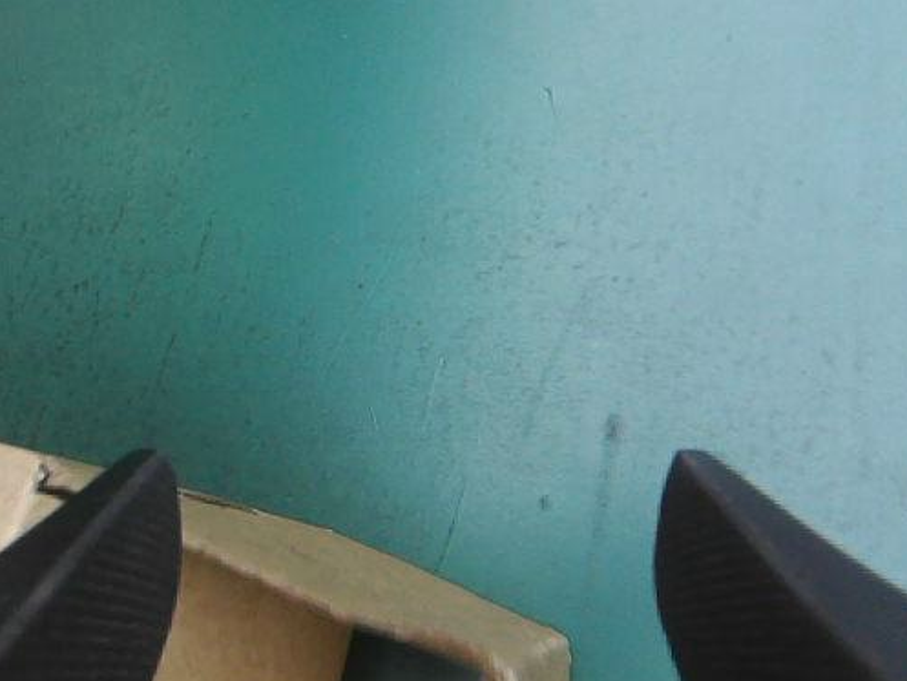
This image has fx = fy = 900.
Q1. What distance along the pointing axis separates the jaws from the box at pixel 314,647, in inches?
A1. Looks like 6.2 in.

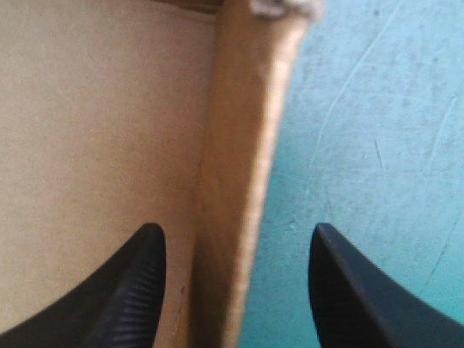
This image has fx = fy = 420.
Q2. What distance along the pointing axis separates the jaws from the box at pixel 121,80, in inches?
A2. Looks like 2.5 in.

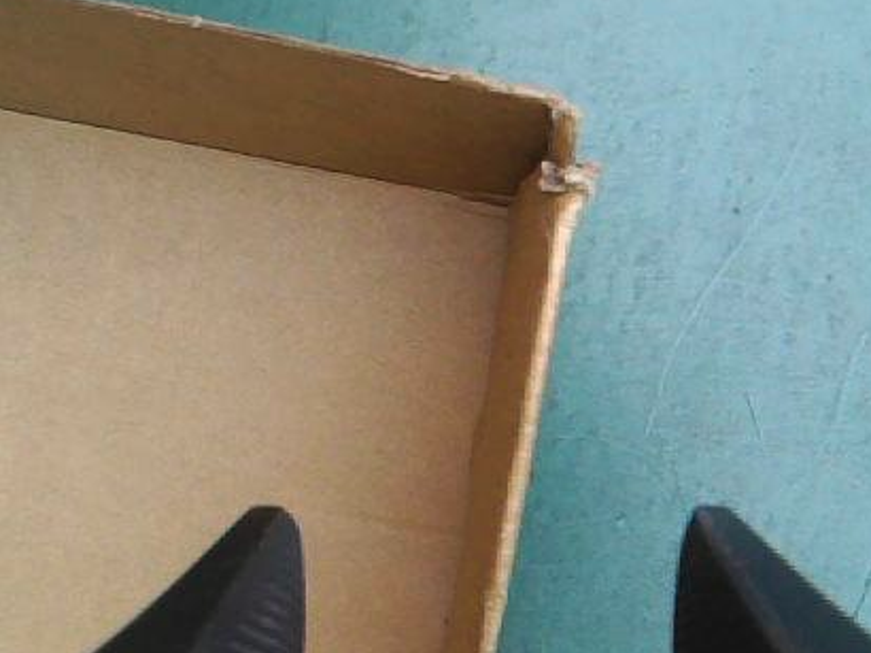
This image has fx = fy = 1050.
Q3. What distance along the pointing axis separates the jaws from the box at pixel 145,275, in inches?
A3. Looks like 6.9 in.

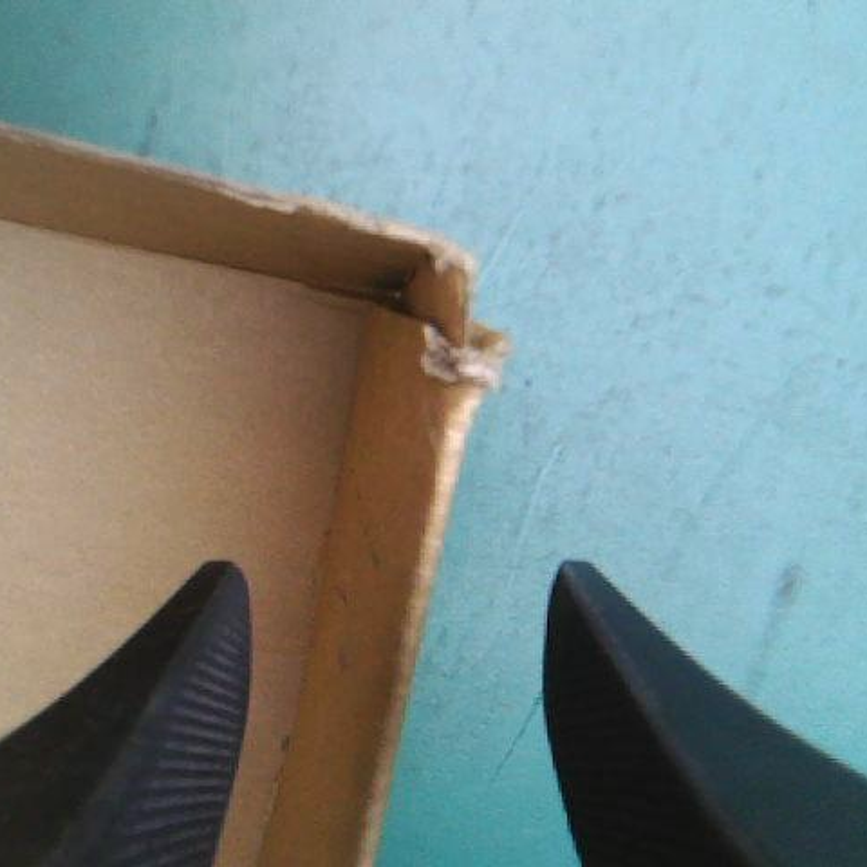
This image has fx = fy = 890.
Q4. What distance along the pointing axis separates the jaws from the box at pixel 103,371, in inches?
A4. Looks like 4.1 in.

